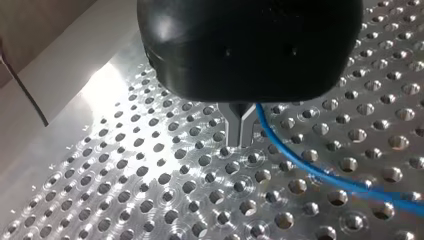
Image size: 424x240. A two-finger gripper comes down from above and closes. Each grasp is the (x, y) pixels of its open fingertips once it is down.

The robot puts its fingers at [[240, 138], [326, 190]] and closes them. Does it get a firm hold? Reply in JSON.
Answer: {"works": false, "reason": "slips"}

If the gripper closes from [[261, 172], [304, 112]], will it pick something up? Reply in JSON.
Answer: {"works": false, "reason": "slips"}

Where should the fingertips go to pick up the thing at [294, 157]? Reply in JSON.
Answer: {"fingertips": [[250, 124], [320, 176]]}

